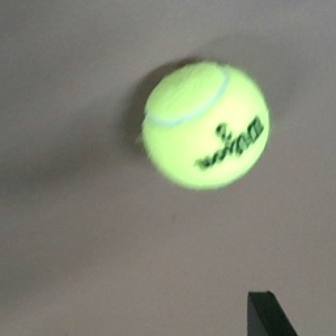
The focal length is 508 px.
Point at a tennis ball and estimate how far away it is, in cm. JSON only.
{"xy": [207, 124], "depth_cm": 25.0}
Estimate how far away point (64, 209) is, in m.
0.331
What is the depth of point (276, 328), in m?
0.125
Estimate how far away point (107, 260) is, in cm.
35.1
